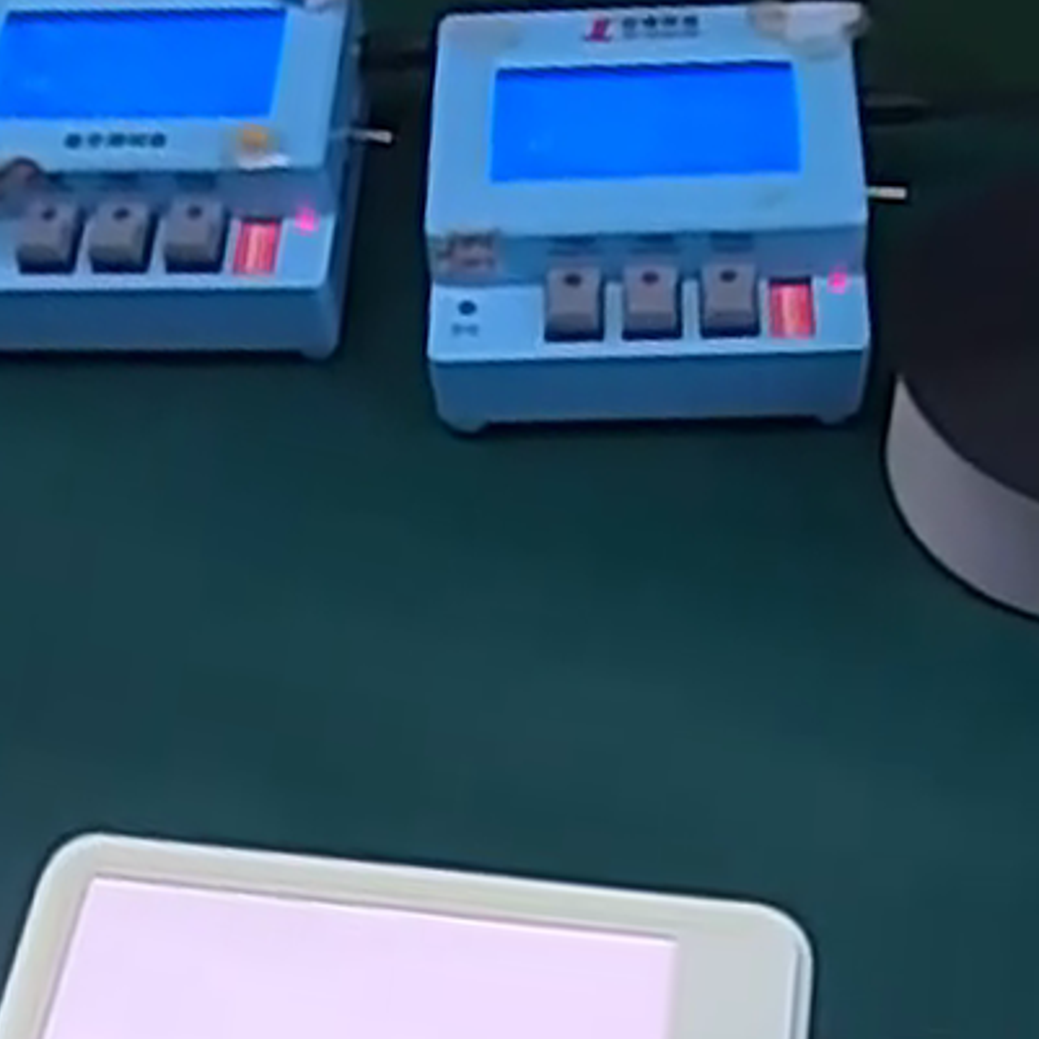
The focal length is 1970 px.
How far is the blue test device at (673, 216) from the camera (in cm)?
47.4
